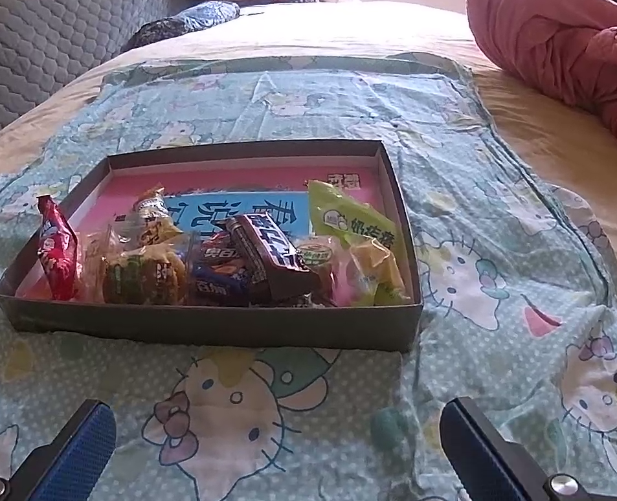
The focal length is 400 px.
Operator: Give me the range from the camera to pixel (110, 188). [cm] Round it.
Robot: 39 centimeters
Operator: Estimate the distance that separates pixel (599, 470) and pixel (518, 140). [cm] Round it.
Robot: 43 centimeters
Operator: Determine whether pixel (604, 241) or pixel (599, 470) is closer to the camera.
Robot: pixel (599, 470)
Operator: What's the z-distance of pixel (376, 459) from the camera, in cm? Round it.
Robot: 17 centimeters
